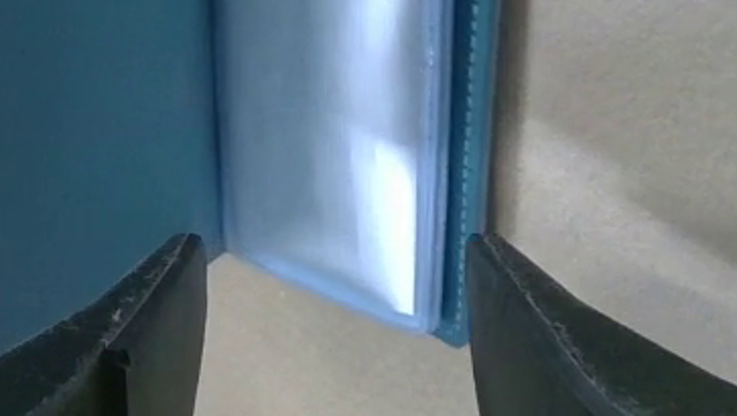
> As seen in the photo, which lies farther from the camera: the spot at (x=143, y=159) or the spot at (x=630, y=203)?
the spot at (x=143, y=159)
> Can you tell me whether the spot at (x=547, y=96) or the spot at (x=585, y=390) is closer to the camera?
the spot at (x=585, y=390)
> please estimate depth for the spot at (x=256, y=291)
approx. 9.8 in
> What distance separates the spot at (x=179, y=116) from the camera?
approx. 7.7 in
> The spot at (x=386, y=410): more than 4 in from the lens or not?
yes
